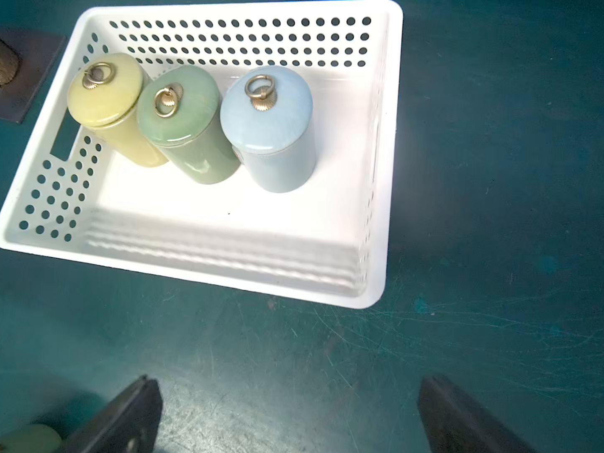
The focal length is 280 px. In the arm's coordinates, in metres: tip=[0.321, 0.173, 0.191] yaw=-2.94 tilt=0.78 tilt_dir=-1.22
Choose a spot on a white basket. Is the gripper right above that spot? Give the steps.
White basket: pixel (302, 243)
Spot straight below the gripper: (312, 360)
Error right in the picture ≈ -0.009 m
Error up in the picture ≈ 0.108 m
Picture right, in the arm's axes = (cos(yaw), sin(yaw)) = (cos(-2.94), sin(-2.94)) = (-0.980, -0.200)
Picture up, in the arm's axes = (-sin(yaw), cos(yaw)) = (0.200, -0.980)
Move = error right · picture right + error up · picture up = -0.009 · (-0.980, -0.200) + 0.108 · (0.200, -0.980) = (0.030, -0.104) m
New position = tip + move = (0.321, 0.173) + (0.030, -0.104) = (0.351, 0.069) m
Length of the move = √(0.030² + (-0.104)²) = 0.108 m
Lined up (within 0.02 m)? 0.108 ≥ 0.02, so no
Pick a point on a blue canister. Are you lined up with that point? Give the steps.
Blue canister: pixel (266, 112)
Spot straight below the gripper: (312, 360)
Error right in the picture ≈ -0.029 m
Error up in the picture ≈ 0.184 m
Picture right, in the arm's axes = (cos(yaw), sin(yaw)) = (cos(-2.94), sin(-2.94)) = (-0.980, -0.200)
Picture up, in the arm's axes = (-sin(yaw), cos(yaw)) = (0.200, -0.980)
Move = error right · picture right + error up · picture up = -0.029 · (-0.980, -0.200) + 0.184 · (0.200, -0.980) = (0.065, -0.175) m
New position = tip + move = (0.321, 0.173) + (0.065, -0.175) = (0.386, -0.002) m
Length of the move = √(0.065² + (-0.175)²) = 0.187 m
Lined up (within 0.02 m)? 0.187 ≥ 0.02, so no
